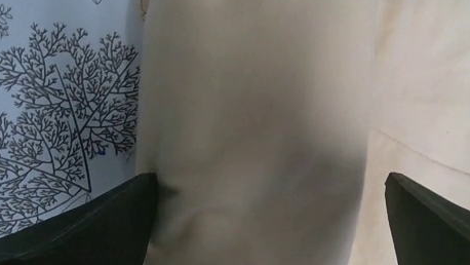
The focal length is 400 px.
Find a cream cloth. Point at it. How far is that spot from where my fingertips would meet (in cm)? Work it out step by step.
Where the fingertips would meet: at (270, 182), depth ≈ 14.9 cm
Cream cloth: at (264, 12), depth ≈ 13.1 cm
Forward = object depth − fingertip depth = 13.1 − 14.9 = -1.8 cm
Right of the fingertips ≈ -0.2 cm
Down from the fingertips ≈ -5.7 cm
Distance = √(forward² + right² + down²) = √((-1.8)² + (-0.2)² + (-5.7)²) = 6.0 cm
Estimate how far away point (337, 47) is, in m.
0.138
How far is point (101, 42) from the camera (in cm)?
14.8
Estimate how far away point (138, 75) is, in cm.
15.6
